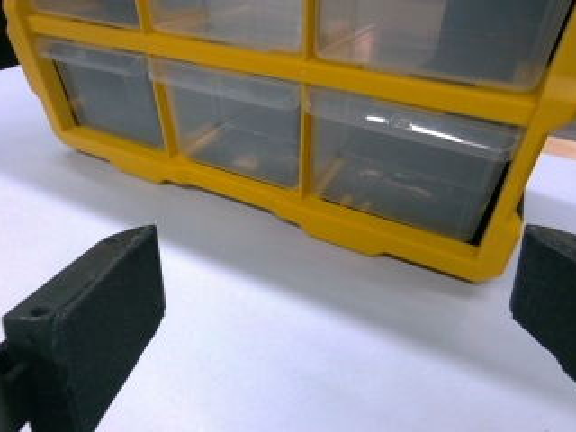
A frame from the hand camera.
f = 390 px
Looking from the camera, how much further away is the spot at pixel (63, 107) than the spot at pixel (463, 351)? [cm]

approximately 14.9 centimeters

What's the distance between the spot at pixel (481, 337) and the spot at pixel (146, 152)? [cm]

approximately 28.2 centimeters

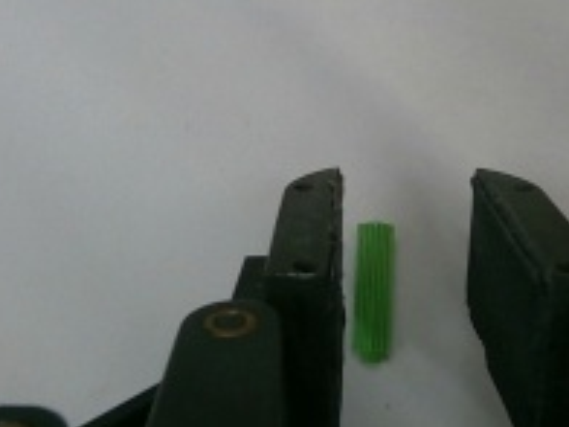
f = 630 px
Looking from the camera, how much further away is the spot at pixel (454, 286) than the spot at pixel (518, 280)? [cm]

approximately 4.0 centimeters

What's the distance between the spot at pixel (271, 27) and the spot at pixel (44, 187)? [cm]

approximately 5.8 centimeters

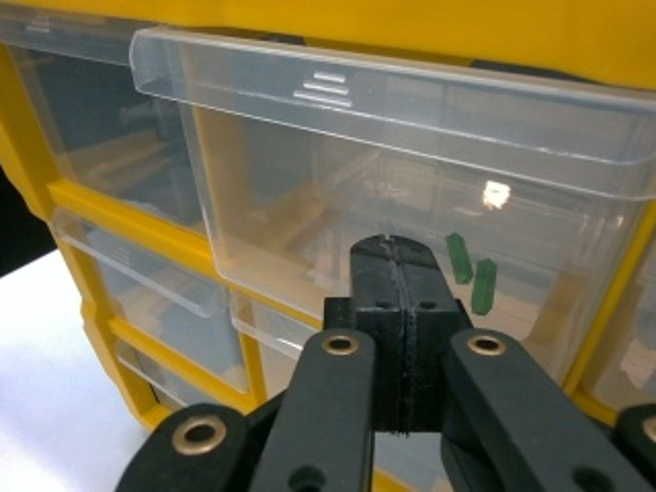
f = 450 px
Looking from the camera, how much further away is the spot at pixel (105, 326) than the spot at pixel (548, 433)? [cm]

approximately 22.4 centimeters

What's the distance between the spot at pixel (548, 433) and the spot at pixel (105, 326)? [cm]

approximately 27.8 centimeters

